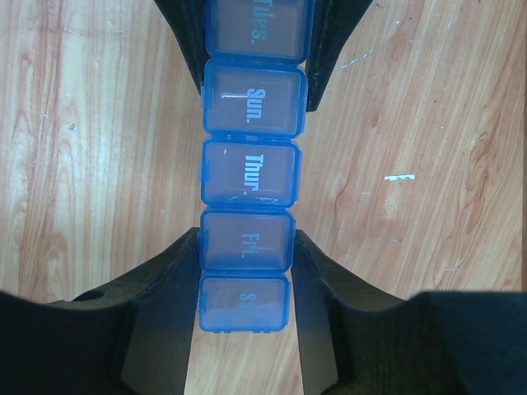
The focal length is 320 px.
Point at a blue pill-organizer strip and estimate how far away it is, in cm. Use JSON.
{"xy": [257, 39], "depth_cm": 11.3}
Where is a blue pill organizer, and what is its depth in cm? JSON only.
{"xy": [249, 98], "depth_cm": 11.8}
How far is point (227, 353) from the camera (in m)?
0.23
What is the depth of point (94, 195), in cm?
18.5
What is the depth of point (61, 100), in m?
0.17
